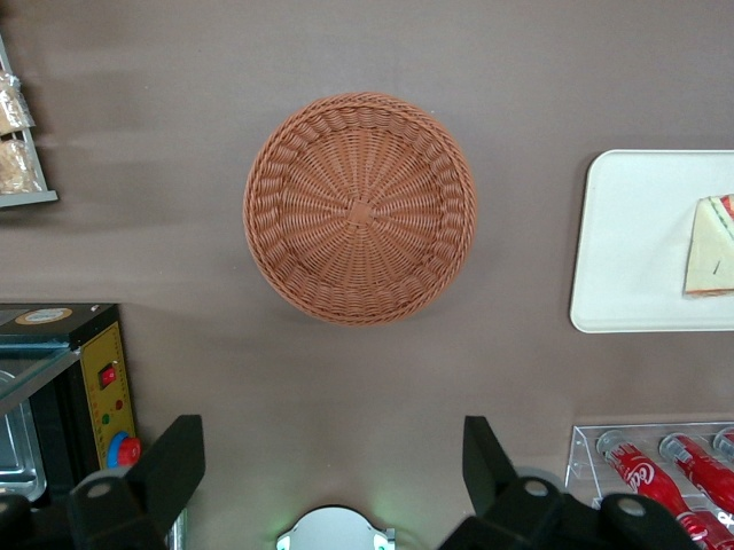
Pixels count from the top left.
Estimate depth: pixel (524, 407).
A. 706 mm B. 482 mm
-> A
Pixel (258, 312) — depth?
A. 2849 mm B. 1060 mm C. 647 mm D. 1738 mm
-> C
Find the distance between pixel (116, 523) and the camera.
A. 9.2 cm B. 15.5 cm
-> A
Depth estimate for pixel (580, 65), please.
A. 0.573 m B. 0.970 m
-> A
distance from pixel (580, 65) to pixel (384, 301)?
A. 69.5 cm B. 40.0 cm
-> B
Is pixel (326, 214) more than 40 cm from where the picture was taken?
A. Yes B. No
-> A
